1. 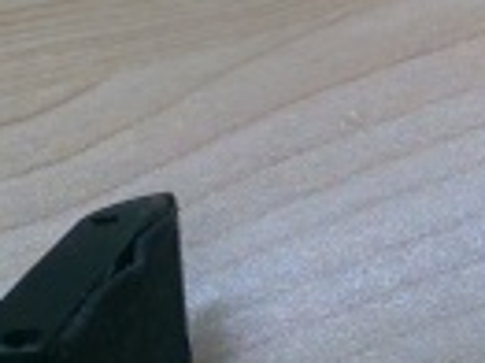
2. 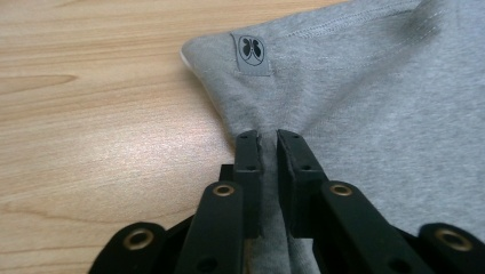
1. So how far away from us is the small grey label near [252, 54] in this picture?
4.6 inches
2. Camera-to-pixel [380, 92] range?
4.5 inches
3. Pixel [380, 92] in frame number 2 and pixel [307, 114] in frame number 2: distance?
1.5 inches
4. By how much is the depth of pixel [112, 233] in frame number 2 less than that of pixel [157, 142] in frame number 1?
1.1 inches
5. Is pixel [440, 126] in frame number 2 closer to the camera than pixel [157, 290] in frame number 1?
no
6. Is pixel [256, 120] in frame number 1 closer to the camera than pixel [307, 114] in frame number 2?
no
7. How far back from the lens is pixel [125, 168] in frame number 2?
4.3 inches
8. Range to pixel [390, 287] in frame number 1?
4.3 inches
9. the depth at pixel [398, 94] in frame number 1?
5.0 inches
